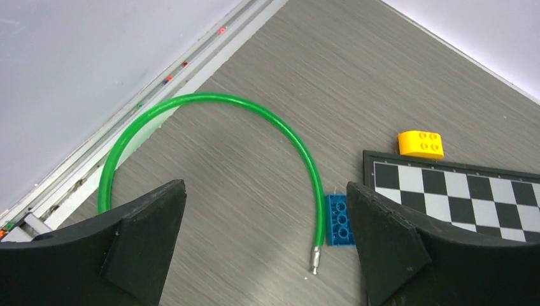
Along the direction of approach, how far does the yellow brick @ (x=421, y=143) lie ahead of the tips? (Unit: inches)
roughly 6.8 in

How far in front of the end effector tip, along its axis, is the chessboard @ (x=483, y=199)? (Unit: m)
roughly 0.114 m

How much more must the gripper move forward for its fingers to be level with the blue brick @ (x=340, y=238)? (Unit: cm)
roughly 5.4 cm

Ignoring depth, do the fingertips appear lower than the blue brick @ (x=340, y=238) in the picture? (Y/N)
N

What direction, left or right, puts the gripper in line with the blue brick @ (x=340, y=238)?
right

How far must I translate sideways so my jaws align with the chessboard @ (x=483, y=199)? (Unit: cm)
30.3 cm to the right

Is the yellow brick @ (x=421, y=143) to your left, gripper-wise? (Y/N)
N

